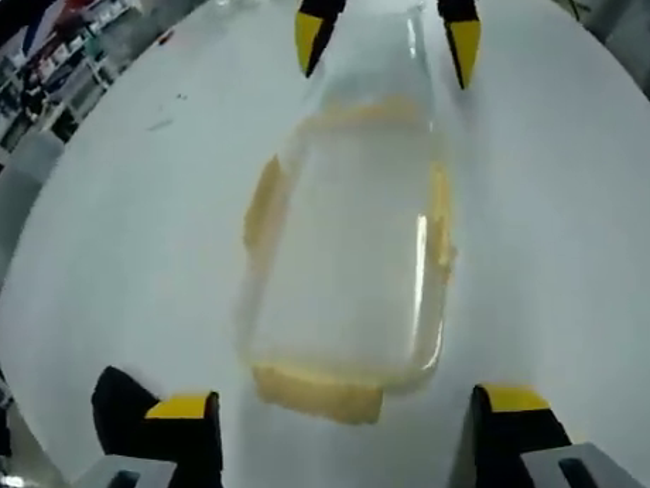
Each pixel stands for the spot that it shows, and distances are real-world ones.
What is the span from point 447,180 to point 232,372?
0.557 feet

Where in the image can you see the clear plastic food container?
(346,259)

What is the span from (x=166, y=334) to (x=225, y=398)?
0.066 m

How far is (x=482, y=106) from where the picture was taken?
19.1cm

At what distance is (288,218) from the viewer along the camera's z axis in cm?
19.0

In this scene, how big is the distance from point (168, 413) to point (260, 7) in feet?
2.422

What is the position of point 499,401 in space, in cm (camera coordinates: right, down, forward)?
(6.3, 5.8, 8.6)

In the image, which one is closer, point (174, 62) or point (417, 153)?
point (417, 153)

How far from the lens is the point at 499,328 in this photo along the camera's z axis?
124 mm

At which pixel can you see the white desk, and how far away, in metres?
(565,238), 0.130 metres

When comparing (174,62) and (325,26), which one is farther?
(174,62)

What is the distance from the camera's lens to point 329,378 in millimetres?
137

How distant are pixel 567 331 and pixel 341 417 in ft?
0.402

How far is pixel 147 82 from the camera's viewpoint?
489mm

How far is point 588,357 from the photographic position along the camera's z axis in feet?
0.325

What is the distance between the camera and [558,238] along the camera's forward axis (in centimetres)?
13.2

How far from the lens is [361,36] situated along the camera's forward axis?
0.966 ft

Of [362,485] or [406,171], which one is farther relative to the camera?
[406,171]

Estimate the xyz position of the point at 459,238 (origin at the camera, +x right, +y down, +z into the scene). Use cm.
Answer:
(7.3, -0.3, 15.1)
